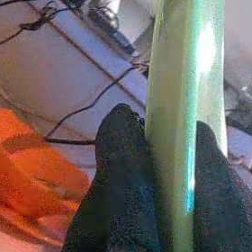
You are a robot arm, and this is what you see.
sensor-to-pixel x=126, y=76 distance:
0.587 meters
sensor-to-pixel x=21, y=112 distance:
0.578 meters
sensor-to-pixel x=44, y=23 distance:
0.579 meters
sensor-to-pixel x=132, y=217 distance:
0.061 meters
